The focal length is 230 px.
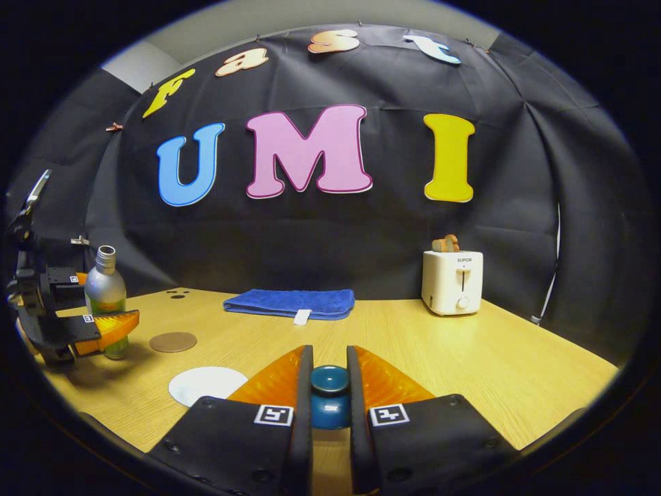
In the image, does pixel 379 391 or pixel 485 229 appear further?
pixel 485 229

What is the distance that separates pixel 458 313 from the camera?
17.32 inches

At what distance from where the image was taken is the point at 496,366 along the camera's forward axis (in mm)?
208

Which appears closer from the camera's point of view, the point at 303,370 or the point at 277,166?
the point at 303,370

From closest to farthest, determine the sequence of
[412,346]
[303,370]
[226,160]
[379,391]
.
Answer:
[379,391]
[303,370]
[412,346]
[226,160]

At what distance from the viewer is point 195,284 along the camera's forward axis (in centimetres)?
77.8

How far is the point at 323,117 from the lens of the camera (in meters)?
0.57

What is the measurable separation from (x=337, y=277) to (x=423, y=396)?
24.59 inches

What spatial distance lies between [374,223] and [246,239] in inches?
16.55

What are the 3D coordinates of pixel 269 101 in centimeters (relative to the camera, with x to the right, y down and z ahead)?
(-20.9, -57.9, 58.8)

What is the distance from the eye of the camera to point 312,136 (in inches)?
23.40

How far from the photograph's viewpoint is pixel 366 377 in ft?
0.31

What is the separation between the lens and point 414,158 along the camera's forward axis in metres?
0.56

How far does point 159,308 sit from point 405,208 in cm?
84.4

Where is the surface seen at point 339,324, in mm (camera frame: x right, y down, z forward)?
(22, 200, 481)

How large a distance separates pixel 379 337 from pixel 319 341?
117 millimetres

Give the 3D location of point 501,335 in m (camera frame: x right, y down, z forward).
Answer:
(0.332, 0.188, 0.299)

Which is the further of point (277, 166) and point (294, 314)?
point (277, 166)

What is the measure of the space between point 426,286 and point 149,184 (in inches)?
46.15

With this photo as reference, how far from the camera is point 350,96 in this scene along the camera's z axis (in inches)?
21.63

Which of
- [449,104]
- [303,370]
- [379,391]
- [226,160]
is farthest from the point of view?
[226,160]

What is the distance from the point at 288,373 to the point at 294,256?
1.976 ft

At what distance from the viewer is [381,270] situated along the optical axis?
0.67 meters
